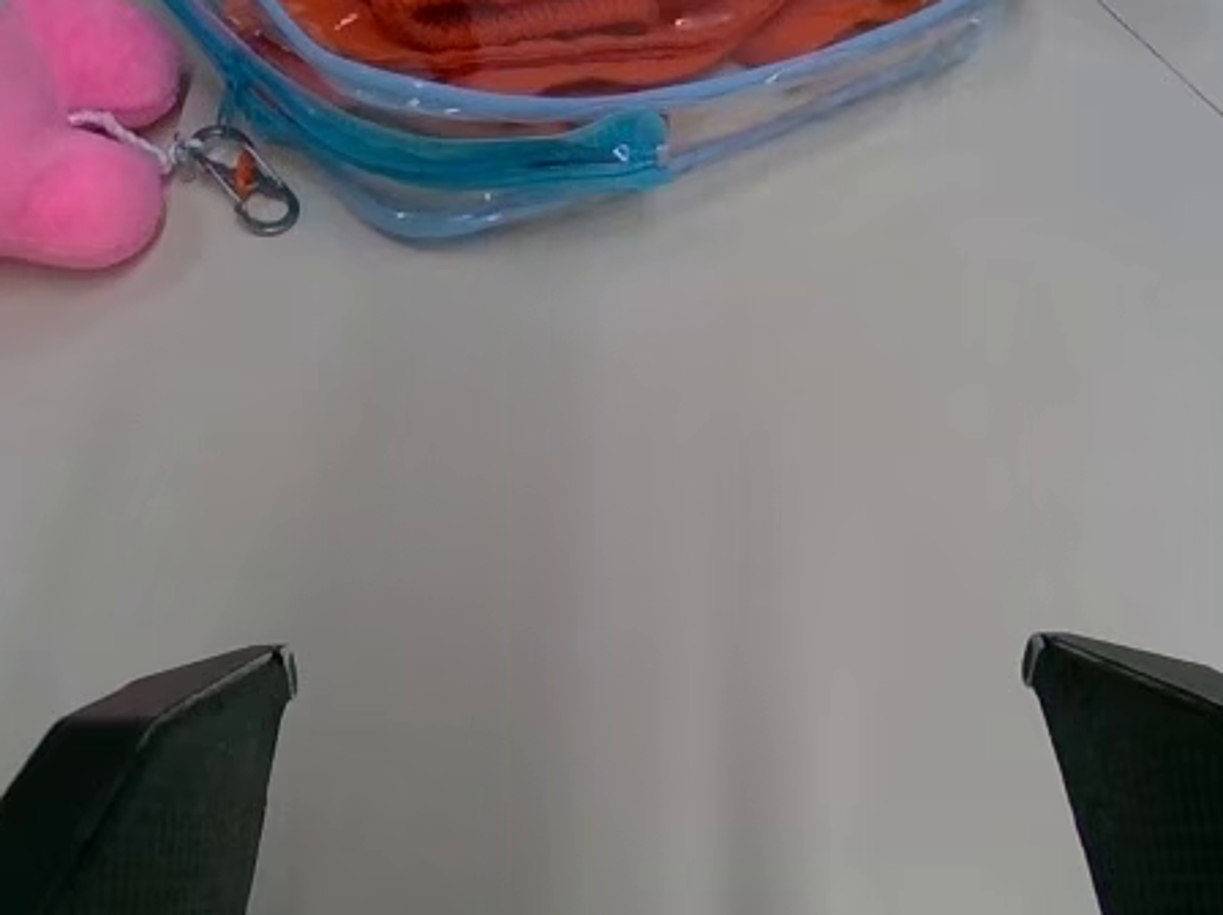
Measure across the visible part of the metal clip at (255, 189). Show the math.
True size ≈ 3.2 cm
Endpoints: (192, 134), (292, 222)
Apparent size = √((292 - 192)² + (222 - 134)²) = 133 px
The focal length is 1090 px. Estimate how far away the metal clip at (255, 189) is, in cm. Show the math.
Depth = focal length · true size / apparent size = 1090 · 3.2 / 133 = 26.2 cm
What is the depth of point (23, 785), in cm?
6.8
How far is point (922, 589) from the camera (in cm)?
23.0
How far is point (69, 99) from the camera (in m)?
0.238
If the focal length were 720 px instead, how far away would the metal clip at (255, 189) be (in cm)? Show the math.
Depth = focal length · true size / apparent size = 720 · 3.2 / 133 = 17.3 cm
